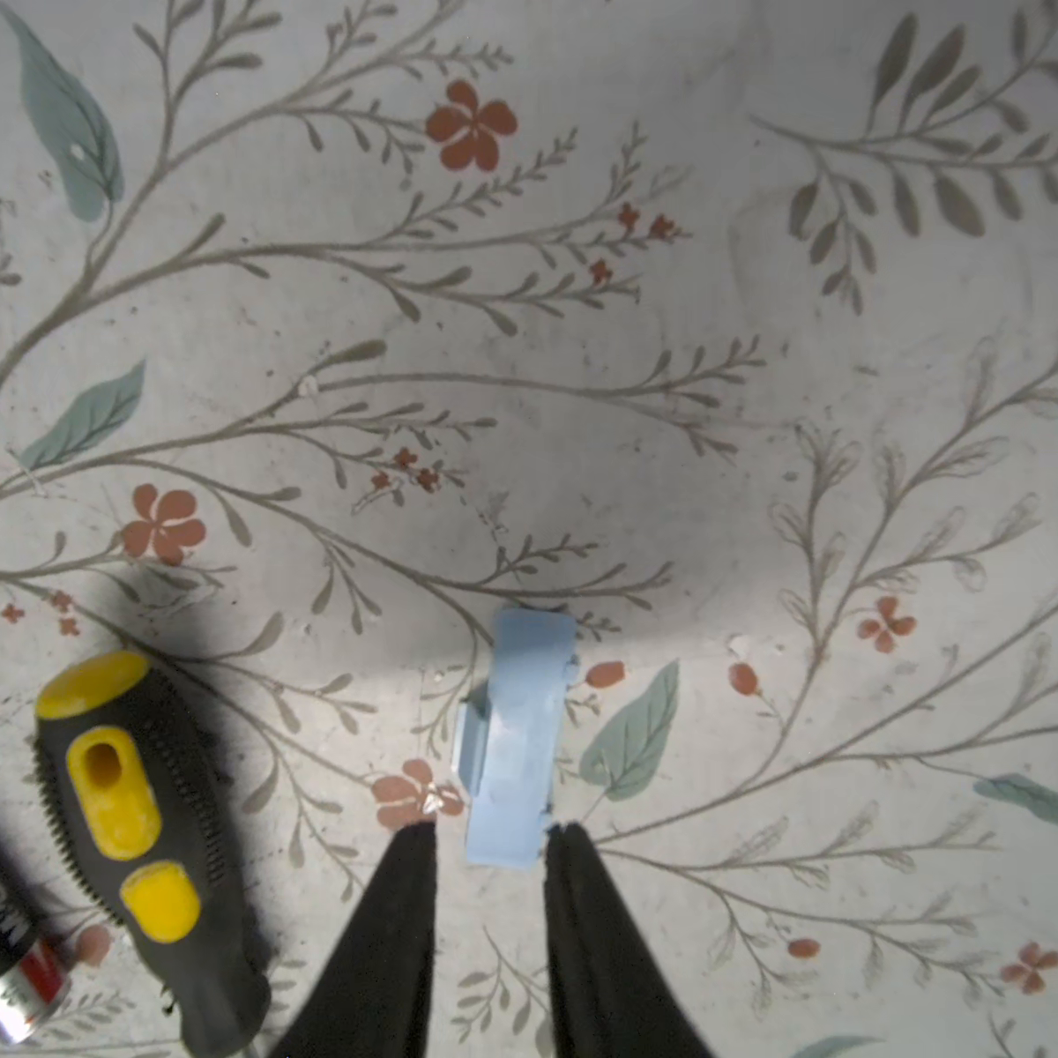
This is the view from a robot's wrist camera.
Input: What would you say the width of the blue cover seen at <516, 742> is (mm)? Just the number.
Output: 23
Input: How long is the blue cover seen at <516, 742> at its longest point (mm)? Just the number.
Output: 59
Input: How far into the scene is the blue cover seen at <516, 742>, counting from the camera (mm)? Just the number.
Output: 131
